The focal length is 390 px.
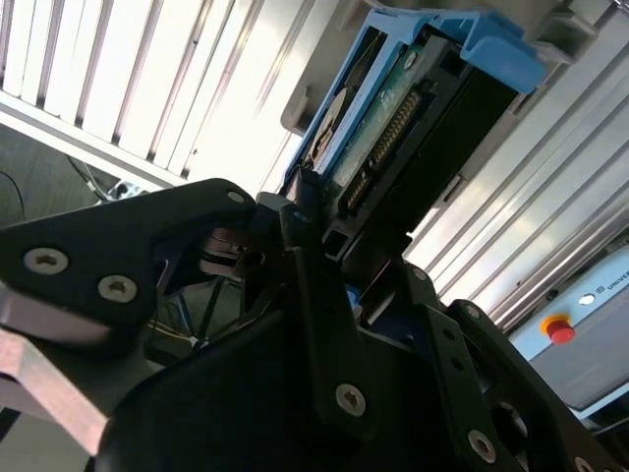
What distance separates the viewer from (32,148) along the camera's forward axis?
4.343 feet

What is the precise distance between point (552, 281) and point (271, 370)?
1.794ft

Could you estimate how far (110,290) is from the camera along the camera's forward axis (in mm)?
67

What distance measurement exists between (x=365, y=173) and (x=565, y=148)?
399 millimetres

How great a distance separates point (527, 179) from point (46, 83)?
1.717 feet

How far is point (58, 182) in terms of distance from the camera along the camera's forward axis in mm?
1383

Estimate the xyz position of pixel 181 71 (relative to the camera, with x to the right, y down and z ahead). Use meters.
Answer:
(-0.130, -0.162, 0.385)

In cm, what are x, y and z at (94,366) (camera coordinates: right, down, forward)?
(-3.6, 2.2, 6.4)

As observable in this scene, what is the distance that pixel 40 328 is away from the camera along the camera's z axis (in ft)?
0.204

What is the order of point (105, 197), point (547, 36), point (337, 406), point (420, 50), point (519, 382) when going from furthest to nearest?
point (105, 197)
point (547, 36)
point (420, 50)
point (519, 382)
point (337, 406)

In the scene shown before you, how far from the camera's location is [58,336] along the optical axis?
2.46 inches

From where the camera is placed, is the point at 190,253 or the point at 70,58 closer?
the point at 190,253

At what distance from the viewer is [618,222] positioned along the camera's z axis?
461 mm

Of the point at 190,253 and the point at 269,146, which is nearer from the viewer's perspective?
the point at 190,253

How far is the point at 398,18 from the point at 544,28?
0.919 feet

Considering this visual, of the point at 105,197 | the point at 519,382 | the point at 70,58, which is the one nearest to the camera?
the point at 519,382

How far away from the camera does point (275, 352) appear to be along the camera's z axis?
0.076 m

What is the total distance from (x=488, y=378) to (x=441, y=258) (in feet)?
1.336

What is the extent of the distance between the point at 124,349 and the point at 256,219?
0.057m

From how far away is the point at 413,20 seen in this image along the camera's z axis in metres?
0.133

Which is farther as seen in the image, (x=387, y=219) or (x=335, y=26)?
(x=335, y=26)

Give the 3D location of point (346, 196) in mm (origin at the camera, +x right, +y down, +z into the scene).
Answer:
(11, -12, 124)

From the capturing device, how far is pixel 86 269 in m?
0.068
